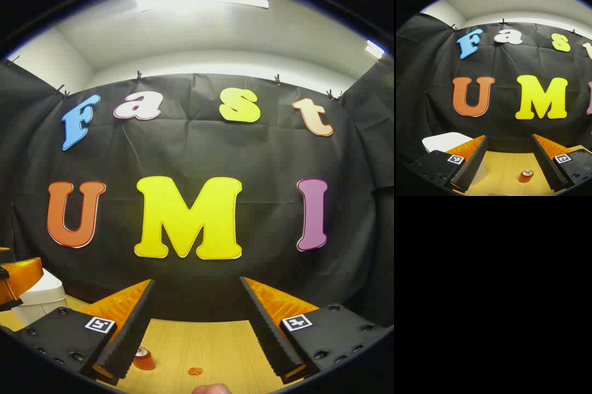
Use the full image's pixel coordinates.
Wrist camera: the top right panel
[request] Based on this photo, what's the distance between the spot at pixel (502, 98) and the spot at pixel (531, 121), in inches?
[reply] About 9.6 in
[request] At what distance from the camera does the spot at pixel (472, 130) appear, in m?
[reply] About 0.583 m
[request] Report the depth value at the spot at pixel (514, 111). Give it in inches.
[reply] About 21.1 in
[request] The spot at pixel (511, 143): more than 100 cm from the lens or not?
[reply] No
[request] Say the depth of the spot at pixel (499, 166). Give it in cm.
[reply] About 42.8 cm
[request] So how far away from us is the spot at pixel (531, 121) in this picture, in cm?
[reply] About 51.4 cm
